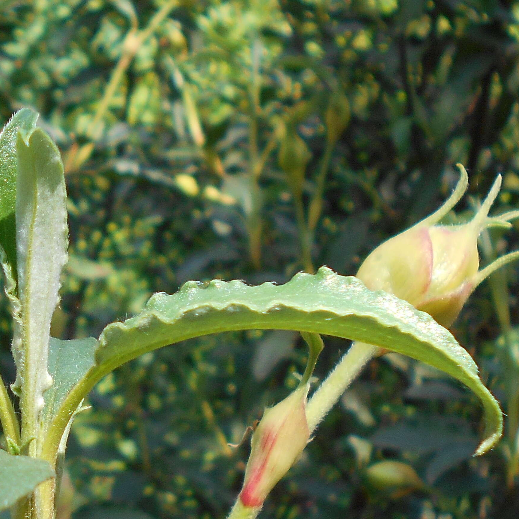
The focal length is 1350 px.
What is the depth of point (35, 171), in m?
0.149
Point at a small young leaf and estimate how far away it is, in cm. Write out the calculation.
Pixel: (288, 313)
Edges: (108, 326), (465, 350)
Size in pixels = sqrt((465 - 108)^2 + (350 - 326)^2) = 358 px
True size ≈ 3.7 cm
Distance = focal length * true size / size in pixels = 1350 * 3.7 / 358 = 14.0 cm
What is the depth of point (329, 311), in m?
0.135
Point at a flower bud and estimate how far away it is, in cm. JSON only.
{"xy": [438, 258], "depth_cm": 16.1}
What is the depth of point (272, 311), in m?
0.137
